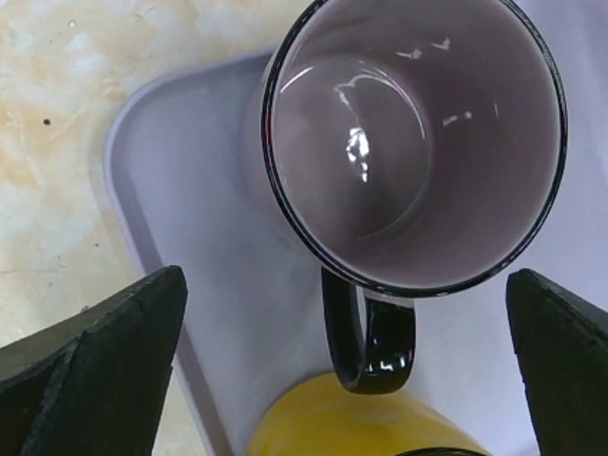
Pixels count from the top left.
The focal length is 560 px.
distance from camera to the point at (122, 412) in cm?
11.4 centimeters.
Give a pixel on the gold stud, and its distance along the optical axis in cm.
No gold stud in this image.
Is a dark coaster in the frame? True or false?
False.
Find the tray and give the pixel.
(177, 154)
